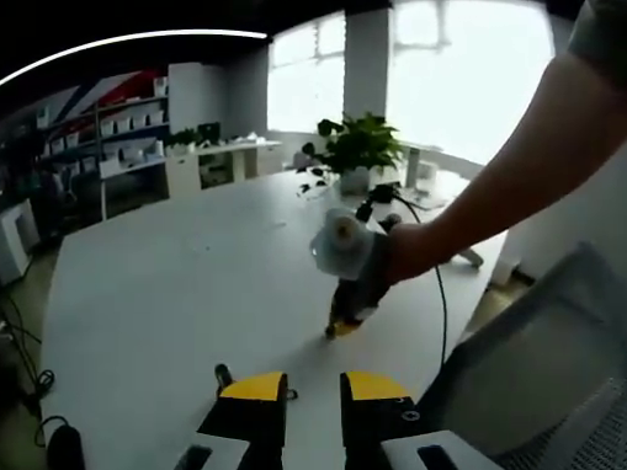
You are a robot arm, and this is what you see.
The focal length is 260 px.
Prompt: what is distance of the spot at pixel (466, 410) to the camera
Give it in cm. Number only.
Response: 24.2

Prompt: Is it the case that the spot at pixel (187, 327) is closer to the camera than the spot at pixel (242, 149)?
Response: Yep.

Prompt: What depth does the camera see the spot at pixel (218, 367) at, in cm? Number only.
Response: 25.2

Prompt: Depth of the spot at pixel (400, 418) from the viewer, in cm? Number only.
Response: 6.7

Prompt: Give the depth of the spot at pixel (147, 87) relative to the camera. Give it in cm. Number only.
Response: 427.9

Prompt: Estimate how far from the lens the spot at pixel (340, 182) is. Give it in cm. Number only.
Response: 114.2

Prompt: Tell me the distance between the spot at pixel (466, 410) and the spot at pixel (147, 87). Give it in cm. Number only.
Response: 665.1

